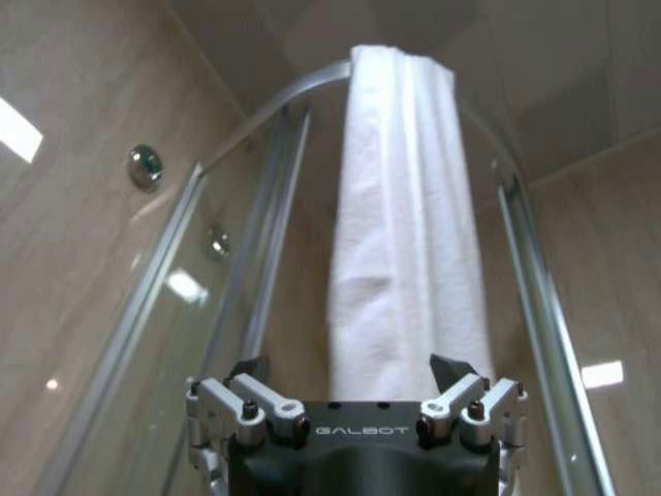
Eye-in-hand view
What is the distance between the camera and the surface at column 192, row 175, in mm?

1061 mm

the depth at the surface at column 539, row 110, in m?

1.171 m

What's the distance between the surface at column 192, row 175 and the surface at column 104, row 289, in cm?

37.2 cm

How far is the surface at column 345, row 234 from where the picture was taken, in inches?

17.6 in

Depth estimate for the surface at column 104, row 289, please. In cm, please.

80.9 cm

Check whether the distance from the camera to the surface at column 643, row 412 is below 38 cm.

No

